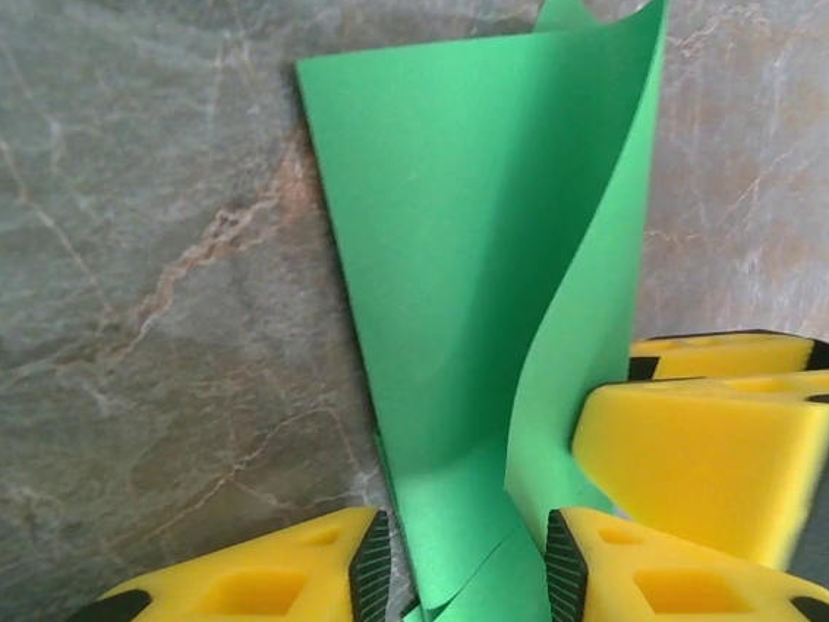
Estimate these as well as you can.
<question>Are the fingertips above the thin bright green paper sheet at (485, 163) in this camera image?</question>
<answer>no</answer>
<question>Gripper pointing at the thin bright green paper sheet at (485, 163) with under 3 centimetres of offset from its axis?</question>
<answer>no</answer>
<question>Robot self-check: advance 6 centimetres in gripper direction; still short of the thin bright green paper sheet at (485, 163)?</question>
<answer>no</answer>
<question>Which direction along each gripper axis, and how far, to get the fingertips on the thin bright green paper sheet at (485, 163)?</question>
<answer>0.3 centimetres to the right, 5.3 centimetres up and 3.0 centimetres forward</answer>
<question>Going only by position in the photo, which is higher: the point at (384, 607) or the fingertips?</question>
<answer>the fingertips</answer>
